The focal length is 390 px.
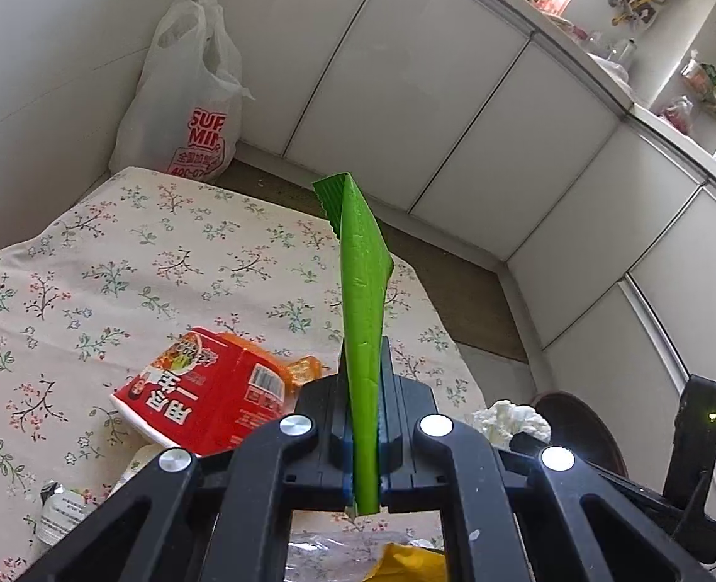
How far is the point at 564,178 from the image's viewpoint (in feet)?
3.416

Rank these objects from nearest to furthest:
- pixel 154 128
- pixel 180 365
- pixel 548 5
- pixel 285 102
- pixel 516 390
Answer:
pixel 180 365
pixel 154 128
pixel 285 102
pixel 516 390
pixel 548 5

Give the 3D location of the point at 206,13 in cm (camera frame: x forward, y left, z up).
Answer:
(60.6, 32.2, 56.4)

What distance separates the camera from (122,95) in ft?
2.085

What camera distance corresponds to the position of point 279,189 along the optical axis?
1.041 metres

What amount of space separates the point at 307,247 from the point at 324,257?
0.086ft

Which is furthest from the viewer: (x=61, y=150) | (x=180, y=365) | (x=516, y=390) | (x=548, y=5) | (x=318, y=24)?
(x=548, y=5)

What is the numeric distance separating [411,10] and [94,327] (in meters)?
0.891

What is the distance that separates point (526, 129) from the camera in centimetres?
93.7

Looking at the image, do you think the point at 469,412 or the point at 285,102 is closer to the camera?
the point at 469,412

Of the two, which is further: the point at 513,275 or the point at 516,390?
the point at 513,275

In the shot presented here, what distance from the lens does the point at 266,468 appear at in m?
0.067

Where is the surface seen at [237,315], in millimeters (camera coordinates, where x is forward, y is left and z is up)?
(392, 125, -27)

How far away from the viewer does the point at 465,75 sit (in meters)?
0.841

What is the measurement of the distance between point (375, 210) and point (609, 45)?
1.180m

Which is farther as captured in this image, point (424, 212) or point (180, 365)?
point (424, 212)

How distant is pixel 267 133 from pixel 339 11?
373 millimetres

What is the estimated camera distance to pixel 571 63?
79.1 centimetres

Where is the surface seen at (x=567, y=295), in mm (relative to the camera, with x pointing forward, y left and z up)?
(969, -580, -23)

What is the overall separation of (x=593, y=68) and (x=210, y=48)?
971mm

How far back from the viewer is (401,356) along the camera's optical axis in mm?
465

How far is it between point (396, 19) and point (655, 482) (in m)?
1.174

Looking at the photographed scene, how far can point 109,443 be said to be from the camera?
9.44 inches
